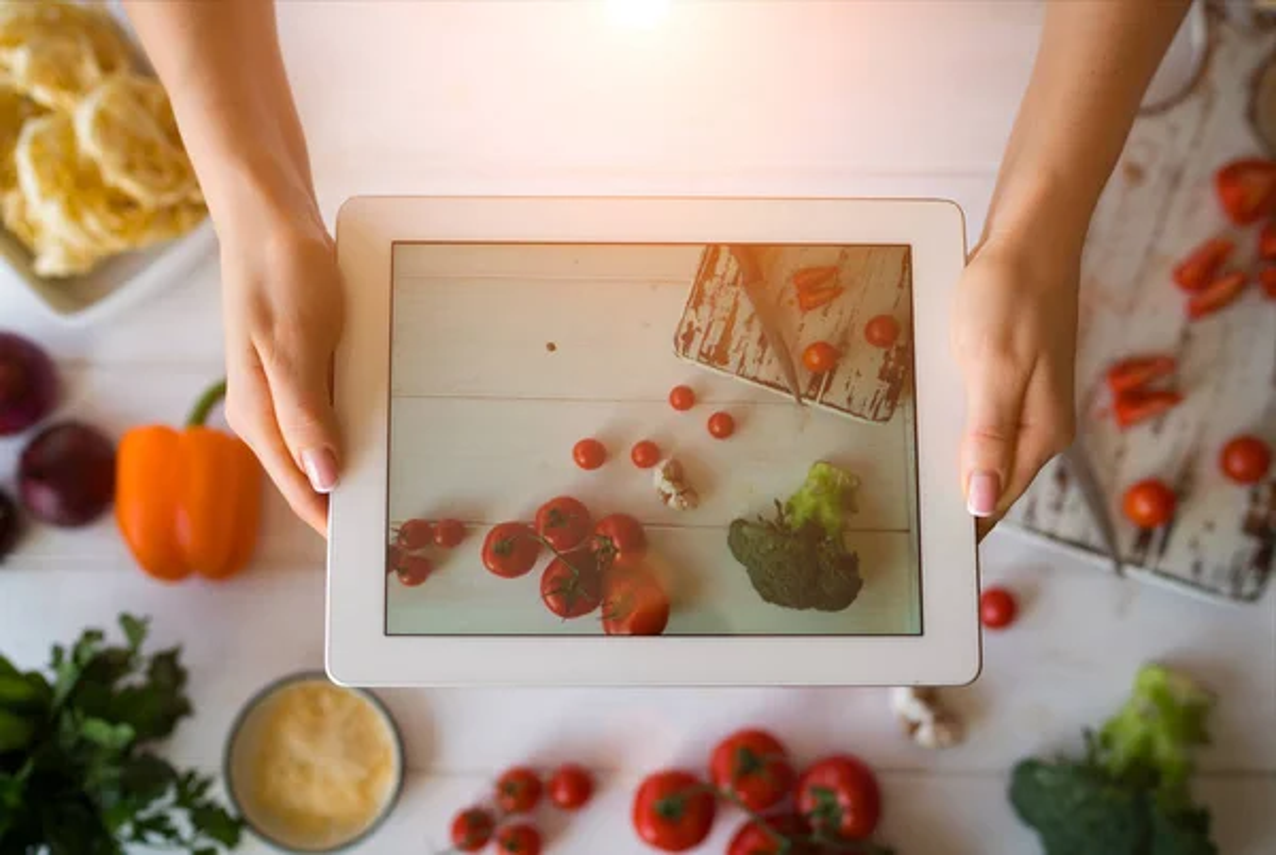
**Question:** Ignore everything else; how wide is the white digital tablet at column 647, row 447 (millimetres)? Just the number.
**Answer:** 242

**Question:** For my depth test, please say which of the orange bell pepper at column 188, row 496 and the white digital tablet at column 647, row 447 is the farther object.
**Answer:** orange bell pepper

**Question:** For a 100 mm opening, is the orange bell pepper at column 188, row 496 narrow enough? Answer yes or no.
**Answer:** yes

